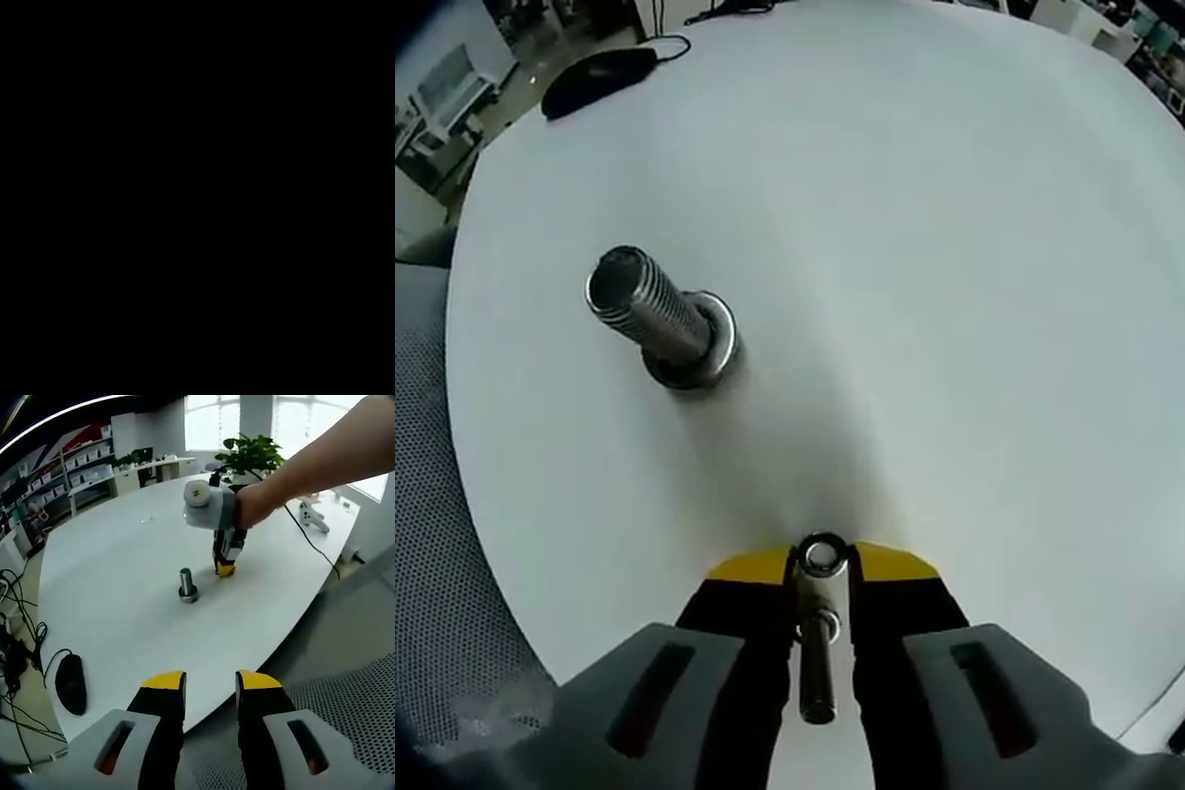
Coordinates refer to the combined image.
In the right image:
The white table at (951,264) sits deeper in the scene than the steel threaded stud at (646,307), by 6.0 cm.
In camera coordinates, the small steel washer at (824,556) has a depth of 12.0 cm.
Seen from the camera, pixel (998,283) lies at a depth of 13.0 cm.
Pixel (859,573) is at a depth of 8.4 cm.
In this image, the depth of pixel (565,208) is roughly 15.4 cm.
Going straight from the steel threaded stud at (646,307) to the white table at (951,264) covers 12.5 cm.
